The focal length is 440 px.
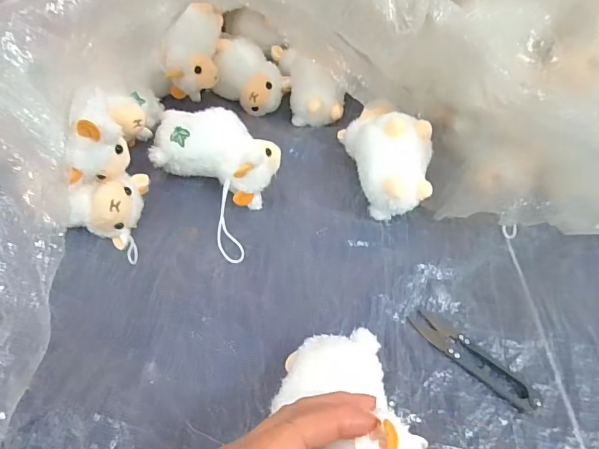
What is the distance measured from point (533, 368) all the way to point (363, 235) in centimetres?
16.8

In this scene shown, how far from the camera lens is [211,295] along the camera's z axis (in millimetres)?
363

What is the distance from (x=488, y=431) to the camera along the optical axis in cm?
32.3

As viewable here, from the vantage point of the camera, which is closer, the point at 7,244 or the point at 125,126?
the point at 7,244

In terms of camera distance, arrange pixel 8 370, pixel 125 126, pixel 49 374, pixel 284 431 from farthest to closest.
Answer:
pixel 125 126, pixel 49 374, pixel 8 370, pixel 284 431

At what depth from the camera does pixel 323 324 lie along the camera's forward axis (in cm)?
35.5

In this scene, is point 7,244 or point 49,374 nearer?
point 7,244

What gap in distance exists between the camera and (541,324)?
373mm

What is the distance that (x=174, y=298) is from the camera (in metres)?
0.36

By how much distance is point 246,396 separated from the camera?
0.32m

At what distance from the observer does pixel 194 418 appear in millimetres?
302

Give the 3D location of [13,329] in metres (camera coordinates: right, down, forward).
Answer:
(-0.177, 0.065, 0.261)

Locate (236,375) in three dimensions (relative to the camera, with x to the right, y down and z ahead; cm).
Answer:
(-4.7, 11.2, 32.5)

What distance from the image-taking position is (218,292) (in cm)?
36.5

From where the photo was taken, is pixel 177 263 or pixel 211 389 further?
pixel 177 263

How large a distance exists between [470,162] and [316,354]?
261 mm

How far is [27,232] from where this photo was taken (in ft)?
0.90

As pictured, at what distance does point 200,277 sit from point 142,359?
0.08m

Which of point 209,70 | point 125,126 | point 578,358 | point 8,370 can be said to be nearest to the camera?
point 8,370

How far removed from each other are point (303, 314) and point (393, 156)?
15.6 centimetres

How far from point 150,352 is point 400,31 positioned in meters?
0.31

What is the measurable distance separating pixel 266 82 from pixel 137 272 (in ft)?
0.82

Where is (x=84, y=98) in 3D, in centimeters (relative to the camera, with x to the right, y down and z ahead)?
(-16.6, -9.7, 32.9)
